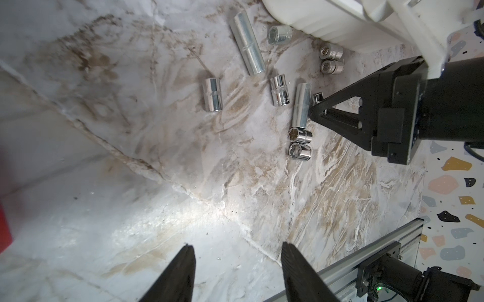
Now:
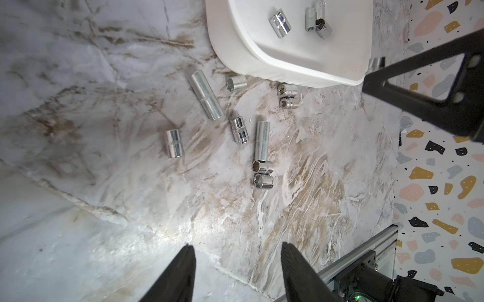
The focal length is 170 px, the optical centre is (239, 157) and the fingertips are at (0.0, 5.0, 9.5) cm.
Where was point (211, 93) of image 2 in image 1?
[254, 41]
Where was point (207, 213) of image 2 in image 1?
[241, 180]
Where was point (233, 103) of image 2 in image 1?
[273, 59]
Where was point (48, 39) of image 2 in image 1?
out of view
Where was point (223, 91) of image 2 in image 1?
[264, 45]
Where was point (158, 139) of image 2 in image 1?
[195, 90]
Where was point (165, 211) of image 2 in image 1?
[199, 172]
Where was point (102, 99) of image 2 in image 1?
[140, 35]
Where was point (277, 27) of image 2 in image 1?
out of view
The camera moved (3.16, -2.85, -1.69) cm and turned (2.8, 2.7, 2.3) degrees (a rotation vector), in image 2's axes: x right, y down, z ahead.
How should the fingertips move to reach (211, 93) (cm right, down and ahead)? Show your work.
Match in image 1: (254, 41)
Lens distortion: small
Without the rotation = (254, 41) rotated by (-2.8, -2.7, -2.3) degrees = (241, 53)
Shift in y = 53 - 93 = -40 px
Pixels from centre = 53 - 157 = -104 px
Depth = (focal length · move down - pixels from centre · move ahead) / shift = (170 · (-2.85) - (-104) · (-1.69)) / (-40) = (-484.5 - 175.76) / (-40) = -660.26 / (-40) = 16.5 cm
Right of the camera ≈ -2.7 cm
Down from the camera ≈ -5.8 cm
Offset = (right, down, depth) - fingertips = (-2.7, -5.8, 16.5) - (0.0, 5.0, 9.5) = (-2.7, -10.8, 7.0) cm
Between the fingers? no
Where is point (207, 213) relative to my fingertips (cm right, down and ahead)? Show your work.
Match in image 1: (241, 180)
Lens distortion: small
Without the rotation = (241, 180) rotated by (-2.8, -2.7, -2.3) degrees = (234, 189)
Shift in x = 234 - 207 = 27 px
Pixels from centre = 234 - 239 = -5 px
Depth = (focal length · move right - pixels from centre · move ahead) / shift = (170 · 3.16 - (-5) · (-1.69)) / 27 = (537.2 - 8.45) / 27 = 528.75 / 27 = 19.6 cm
Right of the camera ≈ -3.7 cm
Down from the camera ≈ 6.1 cm
Offset = (right, down, depth) - fingertips = (-3.7, 6.1, 19.6) - (0.0, 5.0, 9.5) = (-3.7, 1.1, 10.1) cm
Between the fingers? no
